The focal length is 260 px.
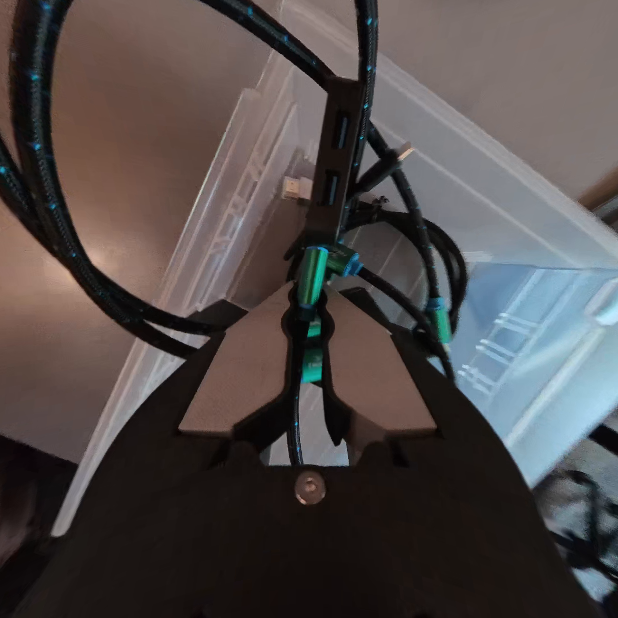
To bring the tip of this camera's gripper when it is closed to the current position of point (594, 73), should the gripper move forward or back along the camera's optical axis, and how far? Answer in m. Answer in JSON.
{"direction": "forward", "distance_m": 0.047}

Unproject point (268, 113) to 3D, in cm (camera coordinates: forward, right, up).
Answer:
(11.9, -1.8, 9.0)

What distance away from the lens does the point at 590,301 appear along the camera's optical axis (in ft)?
0.487

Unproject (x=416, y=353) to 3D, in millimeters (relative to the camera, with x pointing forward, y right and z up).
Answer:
(87, 36, -15)

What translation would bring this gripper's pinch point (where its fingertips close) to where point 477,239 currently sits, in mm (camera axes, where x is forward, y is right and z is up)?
(37, 124, 37)

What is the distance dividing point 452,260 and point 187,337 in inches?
7.89

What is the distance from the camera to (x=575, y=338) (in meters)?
0.148

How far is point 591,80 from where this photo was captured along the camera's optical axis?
20.1 cm

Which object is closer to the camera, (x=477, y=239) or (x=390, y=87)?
(x=390, y=87)

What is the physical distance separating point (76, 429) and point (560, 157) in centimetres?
48.2

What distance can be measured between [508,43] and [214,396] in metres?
0.303

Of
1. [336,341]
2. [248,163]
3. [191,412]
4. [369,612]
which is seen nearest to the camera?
[369,612]

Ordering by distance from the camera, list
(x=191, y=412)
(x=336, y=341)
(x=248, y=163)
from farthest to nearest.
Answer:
(x=248, y=163) → (x=336, y=341) → (x=191, y=412)

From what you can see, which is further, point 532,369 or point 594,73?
point 594,73

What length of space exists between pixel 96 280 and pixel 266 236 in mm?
140

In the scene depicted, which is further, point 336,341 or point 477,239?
point 477,239

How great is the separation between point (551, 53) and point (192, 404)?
32.9cm

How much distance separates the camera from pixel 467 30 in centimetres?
18.6

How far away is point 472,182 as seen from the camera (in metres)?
0.135

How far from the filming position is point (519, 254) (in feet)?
0.581

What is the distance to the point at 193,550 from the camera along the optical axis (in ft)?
0.137

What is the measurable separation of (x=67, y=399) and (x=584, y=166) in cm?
48.8

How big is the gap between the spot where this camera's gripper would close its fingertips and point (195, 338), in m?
0.075

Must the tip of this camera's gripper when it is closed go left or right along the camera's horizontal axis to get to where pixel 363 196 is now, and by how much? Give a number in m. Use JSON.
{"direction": "right", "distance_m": 0.044}

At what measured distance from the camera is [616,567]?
1303 mm

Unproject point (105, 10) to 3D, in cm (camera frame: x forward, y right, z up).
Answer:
(16.7, -13.1, 19.2)

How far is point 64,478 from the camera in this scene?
1.181 ft
